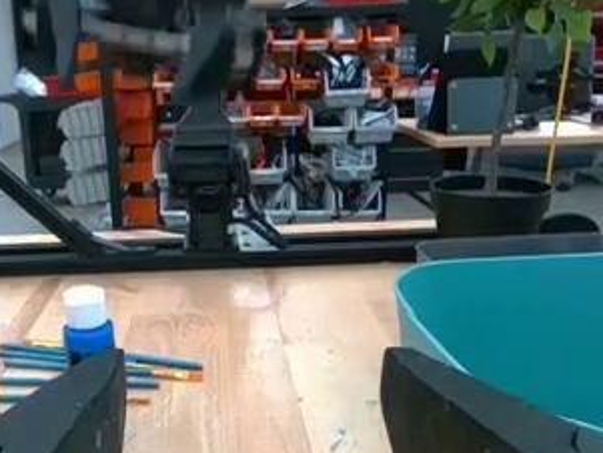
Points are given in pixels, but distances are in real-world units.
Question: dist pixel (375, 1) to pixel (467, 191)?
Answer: ~171.4 centimeters

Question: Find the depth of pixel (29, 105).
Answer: Maybe 324.1 centimeters.

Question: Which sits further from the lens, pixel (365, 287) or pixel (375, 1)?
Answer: The more distant is pixel (375, 1).

